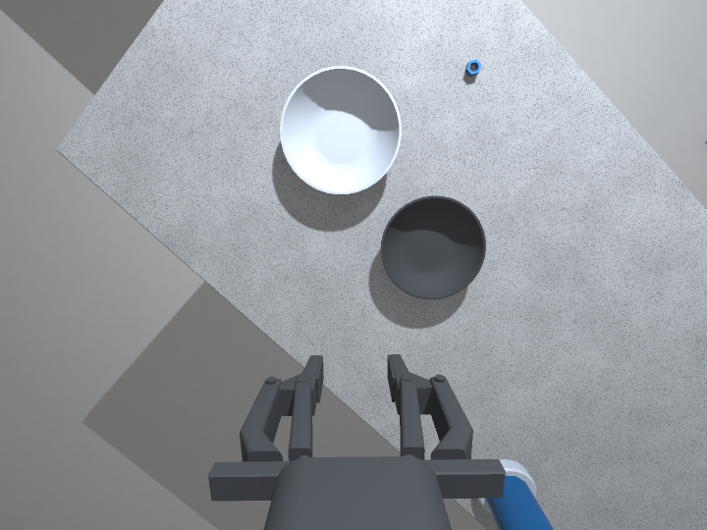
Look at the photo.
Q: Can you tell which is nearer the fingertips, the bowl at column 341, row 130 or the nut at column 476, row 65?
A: bowl
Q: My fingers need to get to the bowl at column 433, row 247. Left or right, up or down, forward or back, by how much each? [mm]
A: 111 to the right, then 22 up, then 280 forward
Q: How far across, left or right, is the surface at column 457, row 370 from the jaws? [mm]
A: 155 to the right
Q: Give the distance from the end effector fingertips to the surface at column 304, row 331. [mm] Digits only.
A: 312
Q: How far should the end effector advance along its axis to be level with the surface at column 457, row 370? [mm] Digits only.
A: 274
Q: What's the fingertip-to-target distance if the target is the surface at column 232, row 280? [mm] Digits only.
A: 342
